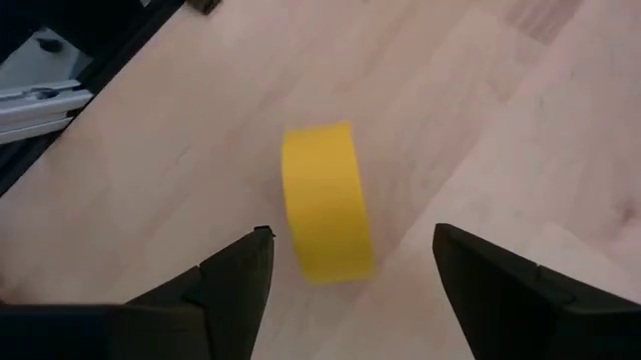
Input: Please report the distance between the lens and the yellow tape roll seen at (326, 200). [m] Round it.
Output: 0.10 metres.
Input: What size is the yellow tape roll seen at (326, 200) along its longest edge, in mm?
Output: 56 millimetres.
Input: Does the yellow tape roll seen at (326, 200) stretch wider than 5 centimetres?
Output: No.
